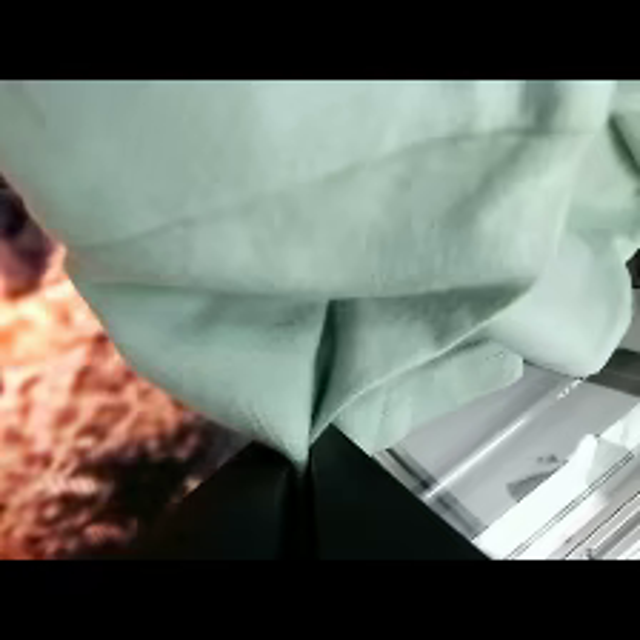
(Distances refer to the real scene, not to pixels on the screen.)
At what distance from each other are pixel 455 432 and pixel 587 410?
0.079 m

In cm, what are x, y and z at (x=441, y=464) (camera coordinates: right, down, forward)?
(6.5, 6.1, 31.2)

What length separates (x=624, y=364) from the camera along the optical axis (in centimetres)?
34.8

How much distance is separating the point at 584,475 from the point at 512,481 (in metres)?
0.047

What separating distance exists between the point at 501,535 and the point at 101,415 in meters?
0.218

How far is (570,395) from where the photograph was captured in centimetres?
33.9

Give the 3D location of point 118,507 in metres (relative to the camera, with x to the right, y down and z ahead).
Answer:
(-0.059, 0.058, 0.225)

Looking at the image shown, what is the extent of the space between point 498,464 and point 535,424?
28 millimetres

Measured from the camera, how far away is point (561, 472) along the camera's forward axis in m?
0.335

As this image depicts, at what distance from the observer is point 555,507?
1.145 ft

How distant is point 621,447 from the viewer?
35.4 cm

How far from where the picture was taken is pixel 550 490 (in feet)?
1.106

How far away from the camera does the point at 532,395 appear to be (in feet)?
1.071

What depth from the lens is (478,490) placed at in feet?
1.067

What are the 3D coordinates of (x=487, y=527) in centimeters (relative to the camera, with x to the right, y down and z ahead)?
(8.9, 9.3, 32.5)

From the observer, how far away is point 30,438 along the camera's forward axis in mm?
194
